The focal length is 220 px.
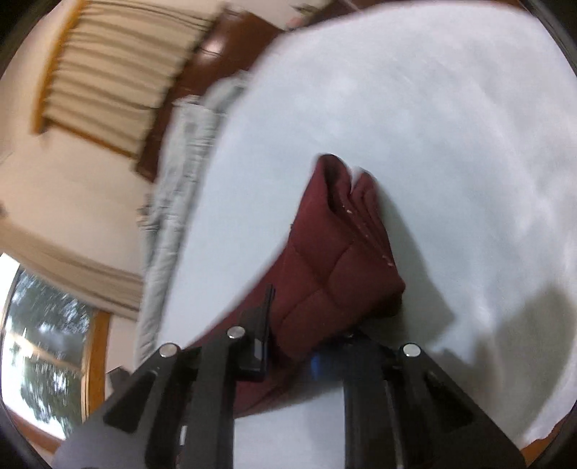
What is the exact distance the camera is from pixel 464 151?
9.9cm

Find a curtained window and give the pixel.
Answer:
(119,65)

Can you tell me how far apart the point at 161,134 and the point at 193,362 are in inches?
83.43

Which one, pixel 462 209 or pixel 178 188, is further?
pixel 178 188

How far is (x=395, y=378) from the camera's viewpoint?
0.062m

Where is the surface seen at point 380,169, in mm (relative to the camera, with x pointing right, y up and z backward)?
(73, 54, -157)

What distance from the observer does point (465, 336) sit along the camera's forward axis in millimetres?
77

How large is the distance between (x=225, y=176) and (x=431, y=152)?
1.935ft

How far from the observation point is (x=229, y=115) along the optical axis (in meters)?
1.046

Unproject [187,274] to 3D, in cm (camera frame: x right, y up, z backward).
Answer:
(-31.5, -11.5, -64.1)

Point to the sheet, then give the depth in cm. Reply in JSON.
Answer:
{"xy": [450, 144], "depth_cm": 10.8}

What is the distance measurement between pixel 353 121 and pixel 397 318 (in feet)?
0.629

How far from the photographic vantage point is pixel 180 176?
1.065 meters

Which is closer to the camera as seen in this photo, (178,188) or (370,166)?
(370,166)

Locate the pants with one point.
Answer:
(339,260)

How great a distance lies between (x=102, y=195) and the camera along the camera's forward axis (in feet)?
5.272

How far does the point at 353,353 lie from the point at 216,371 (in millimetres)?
47

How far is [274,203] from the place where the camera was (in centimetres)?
30.2

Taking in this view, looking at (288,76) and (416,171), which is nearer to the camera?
(416,171)

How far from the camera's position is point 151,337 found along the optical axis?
0.854 metres
